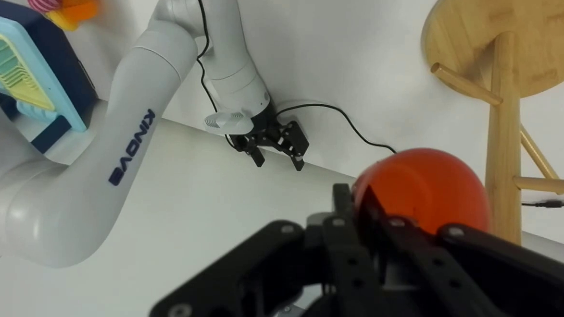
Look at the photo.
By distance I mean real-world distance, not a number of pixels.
Let me check the distance from the spot at x=49, y=221 to the spot at x=289, y=170. Looks like 0.44 m.
Let me check the distance from the spot at x=369, y=190 to the spot at x=471, y=310. Looks like 0.08 m.
Let me check the distance from the spot at x=428, y=172 to the spot at x=520, y=50. Looks like 0.30 m.
Quick one: how much further out is the spot at x=49, y=221 than the spot at x=471, y=310? Approximately 0.22 m.
Camera distance of the spot at x=369, y=190? Approximately 0.16 m.
Estimate depth: the spot at x=289, y=170. Its depth is about 0.68 m.
